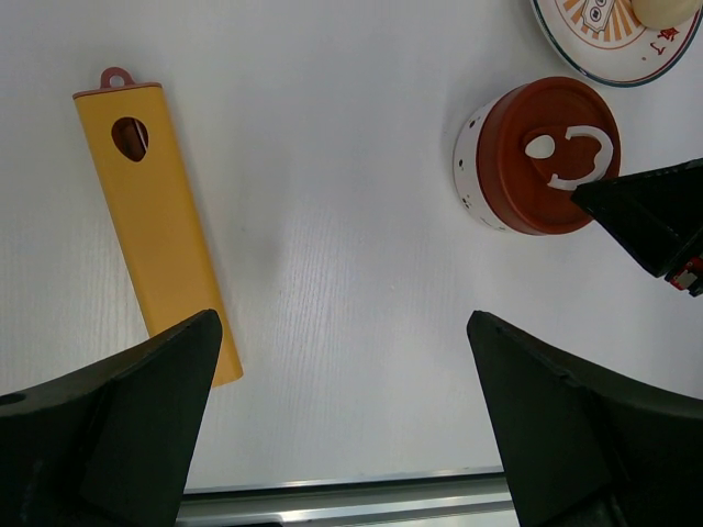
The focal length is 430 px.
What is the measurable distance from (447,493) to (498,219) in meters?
0.251

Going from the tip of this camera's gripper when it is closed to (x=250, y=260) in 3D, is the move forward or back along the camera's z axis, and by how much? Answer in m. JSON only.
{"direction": "forward", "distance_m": 0.166}

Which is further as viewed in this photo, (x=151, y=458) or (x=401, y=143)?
(x=401, y=143)

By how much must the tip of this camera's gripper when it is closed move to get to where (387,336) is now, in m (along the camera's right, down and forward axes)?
(0.030, 0.038, 0.204)

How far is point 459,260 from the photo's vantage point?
36.6 centimetres

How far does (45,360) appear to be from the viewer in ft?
0.924

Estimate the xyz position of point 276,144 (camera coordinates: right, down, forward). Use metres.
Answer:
(-0.056, -0.090, 0.312)

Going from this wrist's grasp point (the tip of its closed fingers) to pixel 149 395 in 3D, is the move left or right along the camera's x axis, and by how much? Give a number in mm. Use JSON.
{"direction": "left", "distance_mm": 44}

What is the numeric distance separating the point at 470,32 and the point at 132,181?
285 millimetres

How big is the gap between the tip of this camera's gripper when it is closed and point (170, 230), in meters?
0.175

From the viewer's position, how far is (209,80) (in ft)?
0.965

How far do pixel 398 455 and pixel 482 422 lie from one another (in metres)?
0.085

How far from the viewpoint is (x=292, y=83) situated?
31.1 centimetres

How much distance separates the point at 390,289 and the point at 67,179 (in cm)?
24.0

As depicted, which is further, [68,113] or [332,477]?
[332,477]

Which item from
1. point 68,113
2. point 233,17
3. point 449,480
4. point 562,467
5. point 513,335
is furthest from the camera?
point 449,480

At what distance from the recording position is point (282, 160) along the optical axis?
1.031 feet

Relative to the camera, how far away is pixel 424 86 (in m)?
0.341

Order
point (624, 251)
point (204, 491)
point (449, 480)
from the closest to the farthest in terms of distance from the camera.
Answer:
1. point (204, 491)
2. point (449, 480)
3. point (624, 251)

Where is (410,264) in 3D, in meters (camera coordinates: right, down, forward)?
(0.047, -0.003, 0.353)

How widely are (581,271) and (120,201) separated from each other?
1.286ft

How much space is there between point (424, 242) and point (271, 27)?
0.197 metres

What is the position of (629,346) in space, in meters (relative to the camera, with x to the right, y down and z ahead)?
(0.284, 0.081, 0.434)

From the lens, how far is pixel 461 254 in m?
0.366

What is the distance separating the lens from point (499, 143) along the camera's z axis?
296 millimetres

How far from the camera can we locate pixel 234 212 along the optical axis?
1.010ft
